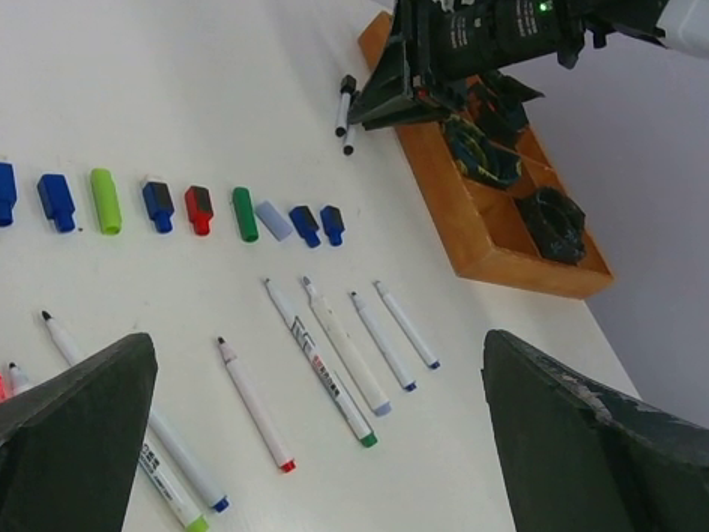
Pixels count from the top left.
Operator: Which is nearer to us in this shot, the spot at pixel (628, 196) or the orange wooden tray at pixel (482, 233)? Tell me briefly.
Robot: The orange wooden tray at pixel (482, 233) is closest.
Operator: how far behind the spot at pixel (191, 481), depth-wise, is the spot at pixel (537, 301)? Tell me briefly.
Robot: Estimated 37.9 cm.
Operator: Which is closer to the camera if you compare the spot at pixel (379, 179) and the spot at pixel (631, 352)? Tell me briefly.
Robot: The spot at pixel (379, 179), it seems.
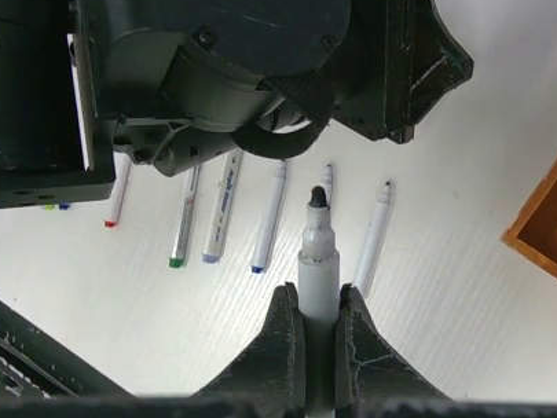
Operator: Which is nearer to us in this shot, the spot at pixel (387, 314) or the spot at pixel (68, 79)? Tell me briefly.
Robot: The spot at pixel (68, 79) is closest.
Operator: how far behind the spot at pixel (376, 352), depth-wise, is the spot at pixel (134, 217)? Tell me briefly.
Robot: Estimated 35.0 cm.
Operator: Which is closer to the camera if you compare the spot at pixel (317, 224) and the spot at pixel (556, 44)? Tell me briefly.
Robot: The spot at pixel (317, 224), it seems.
